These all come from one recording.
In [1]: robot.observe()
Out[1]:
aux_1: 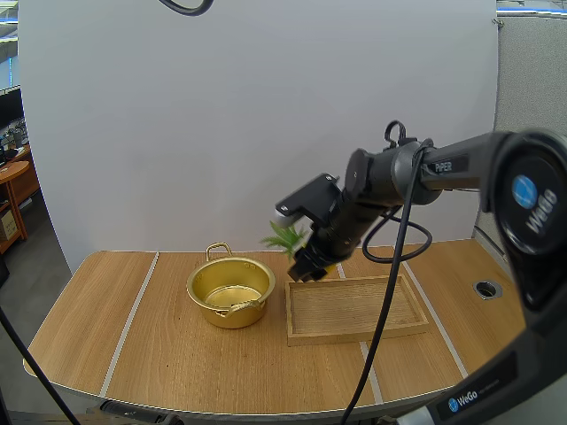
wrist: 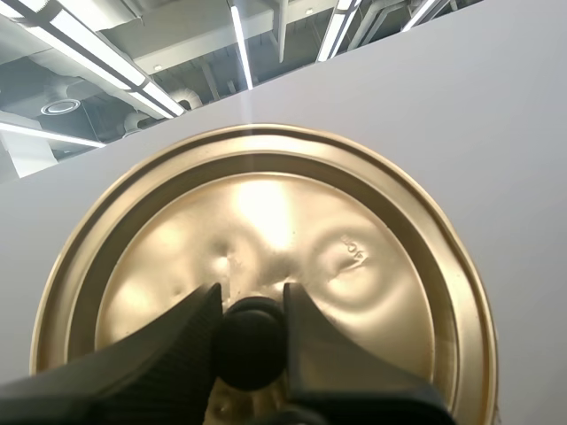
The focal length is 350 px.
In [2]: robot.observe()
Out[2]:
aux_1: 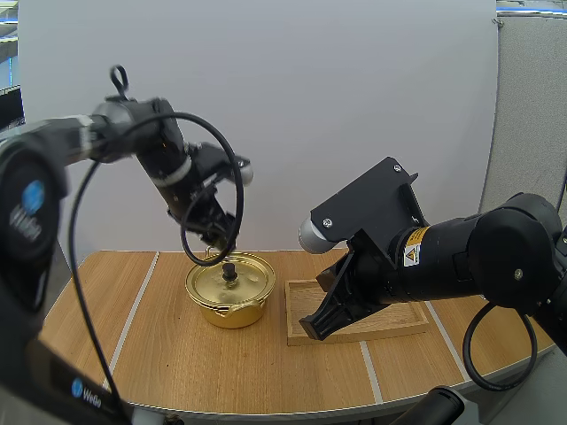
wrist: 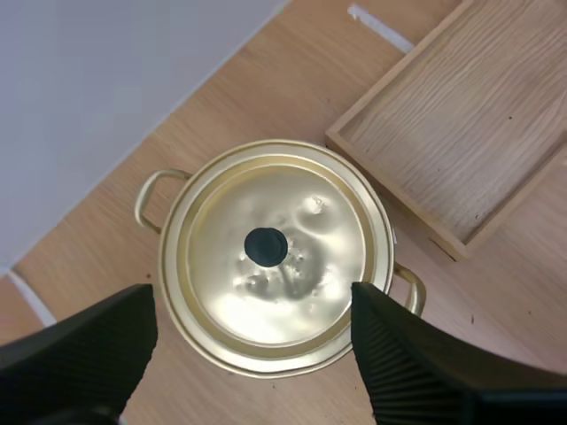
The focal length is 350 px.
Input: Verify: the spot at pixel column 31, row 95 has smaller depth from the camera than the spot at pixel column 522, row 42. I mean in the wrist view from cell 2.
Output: yes
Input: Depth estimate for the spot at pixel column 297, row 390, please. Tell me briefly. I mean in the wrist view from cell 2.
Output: 32.5 centimeters from the camera.
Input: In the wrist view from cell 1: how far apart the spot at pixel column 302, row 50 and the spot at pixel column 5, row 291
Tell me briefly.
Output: ~217.8 centimeters
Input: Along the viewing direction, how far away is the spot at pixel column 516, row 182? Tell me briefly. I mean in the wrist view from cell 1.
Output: Maybe 33.3 centimeters.
